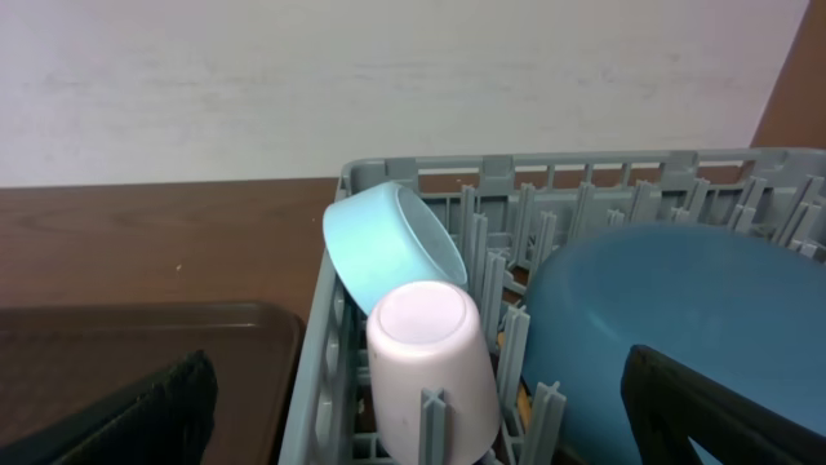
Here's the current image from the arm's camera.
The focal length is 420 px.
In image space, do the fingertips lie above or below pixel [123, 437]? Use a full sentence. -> In the picture, the fingertips are above pixel [123, 437].
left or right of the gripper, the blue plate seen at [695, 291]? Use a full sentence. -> In the photo, the blue plate seen at [695, 291] is found to the right of the gripper.
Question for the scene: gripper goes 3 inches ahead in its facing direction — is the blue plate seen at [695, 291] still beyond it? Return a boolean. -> true
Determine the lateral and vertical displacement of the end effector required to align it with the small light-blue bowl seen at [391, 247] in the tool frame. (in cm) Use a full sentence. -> In the gripper's frame, pointing the fingers straight at the small light-blue bowl seen at [391, 247] calls for a shift of 1.1 centimeters left and 4.2 centimeters down.
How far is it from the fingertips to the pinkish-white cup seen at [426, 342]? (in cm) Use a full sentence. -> The Euclidean distance from the gripper fingertips to the pinkish-white cup seen at [426, 342] is 10.2 centimeters.
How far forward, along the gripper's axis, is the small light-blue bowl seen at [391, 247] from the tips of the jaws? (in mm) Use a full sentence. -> For the fingertips to be even with the small light-blue bowl seen at [391, 247], the arm must advance 152 millimeters.
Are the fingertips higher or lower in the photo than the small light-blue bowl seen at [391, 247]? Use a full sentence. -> The fingertips are lower in the photo.
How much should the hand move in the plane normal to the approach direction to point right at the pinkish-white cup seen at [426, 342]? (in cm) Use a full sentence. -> To center the pinkish-white cup seen at [426, 342] on the tool axis, the gripper moves 0.8 centimeters right and 5.7 centimeters down.
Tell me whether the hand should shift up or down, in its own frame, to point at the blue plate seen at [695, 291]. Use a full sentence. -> In the gripper's frame, the vertical direction toward the blue plate seen at [695, 291] is down.
